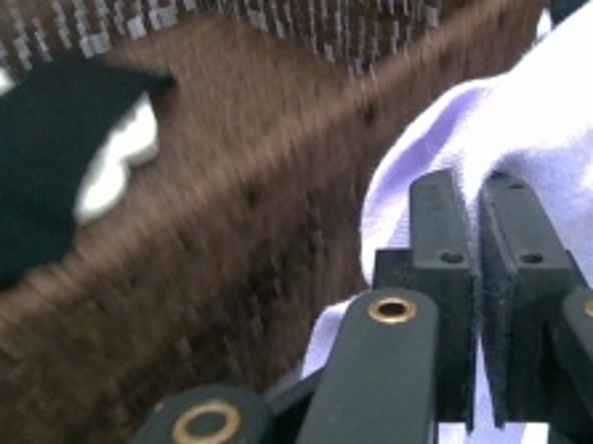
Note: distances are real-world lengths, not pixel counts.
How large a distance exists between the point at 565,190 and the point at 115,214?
0.768 ft

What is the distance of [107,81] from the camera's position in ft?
1.133

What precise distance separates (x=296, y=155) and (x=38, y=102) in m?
0.208

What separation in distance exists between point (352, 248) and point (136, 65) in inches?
9.21

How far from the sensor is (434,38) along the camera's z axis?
0.683 feet

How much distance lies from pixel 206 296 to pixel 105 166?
16.2cm

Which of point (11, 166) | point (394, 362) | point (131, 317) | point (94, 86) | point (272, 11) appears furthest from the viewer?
point (272, 11)

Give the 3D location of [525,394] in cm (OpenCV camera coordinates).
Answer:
(3.3, 2.5, 8.0)

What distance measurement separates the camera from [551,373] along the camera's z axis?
0.075 m

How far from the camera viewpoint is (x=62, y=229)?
28.6 centimetres

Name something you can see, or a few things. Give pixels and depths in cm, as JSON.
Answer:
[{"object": "cloth", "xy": [559, 120], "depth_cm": 11.1}]

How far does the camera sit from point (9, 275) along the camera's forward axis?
26.0 centimetres

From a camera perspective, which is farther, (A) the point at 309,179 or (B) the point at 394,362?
(A) the point at 309,179

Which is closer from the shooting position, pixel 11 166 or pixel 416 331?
pixel 416 331

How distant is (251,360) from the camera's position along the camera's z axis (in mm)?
214

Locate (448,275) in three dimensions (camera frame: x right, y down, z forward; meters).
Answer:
(0.020, 0.007, 0.076)

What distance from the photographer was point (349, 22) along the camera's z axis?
37.4 cm

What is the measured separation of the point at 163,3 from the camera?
42.0 centimetres
